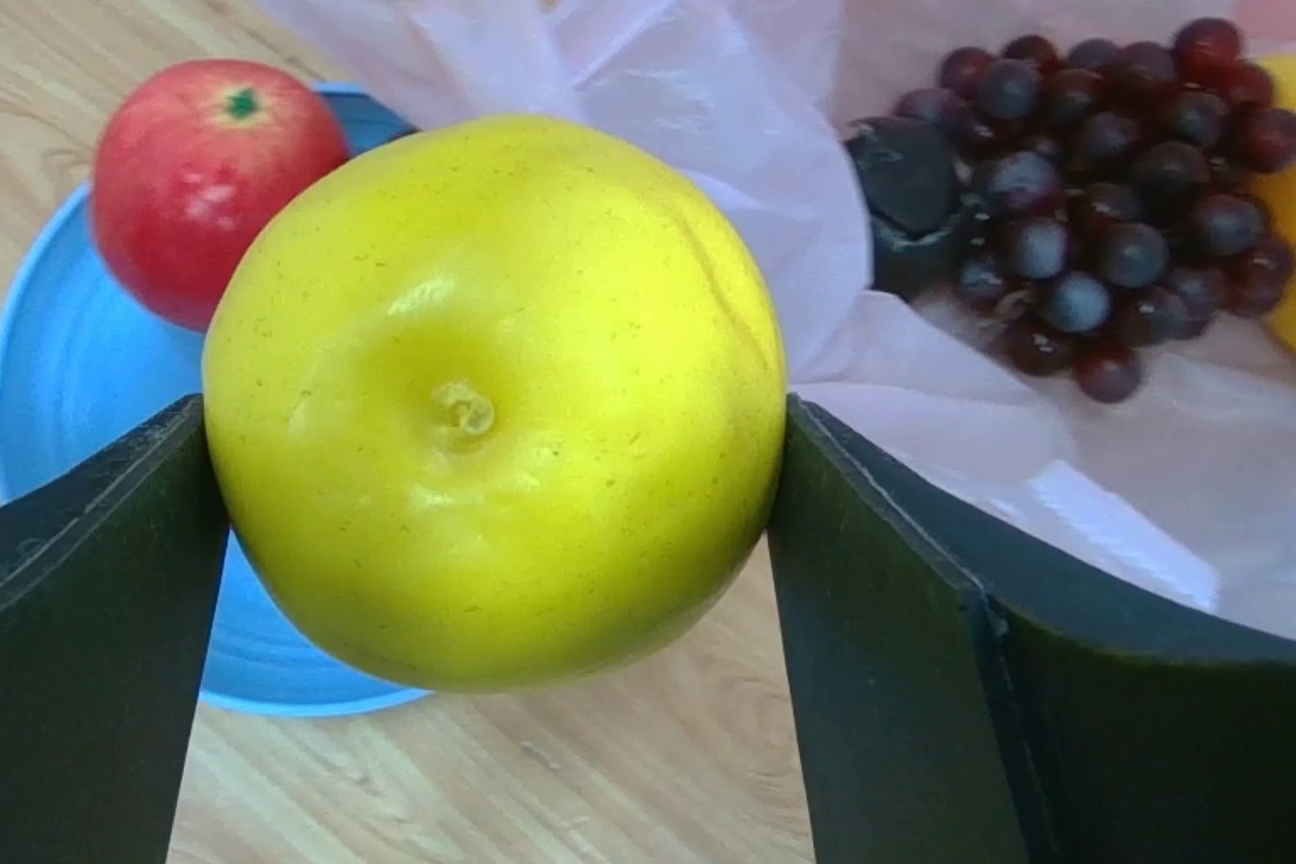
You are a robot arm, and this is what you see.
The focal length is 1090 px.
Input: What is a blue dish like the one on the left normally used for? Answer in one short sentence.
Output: It is normally used for holding or serving food.
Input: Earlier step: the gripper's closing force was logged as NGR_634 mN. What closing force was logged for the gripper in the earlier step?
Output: NGR_634 mN
Input: What's the minimum gripper opening that fits around the thing at pixel x=496, y=399? [centimeters] No need to be exact. Just the number.
Output: 7
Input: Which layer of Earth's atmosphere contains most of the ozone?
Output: The stratosphere
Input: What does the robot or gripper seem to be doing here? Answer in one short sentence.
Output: It seems to be gripping a yellow fruit to move it.
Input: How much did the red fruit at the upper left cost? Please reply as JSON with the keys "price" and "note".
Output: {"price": null, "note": "The price can't be told from the photo."}
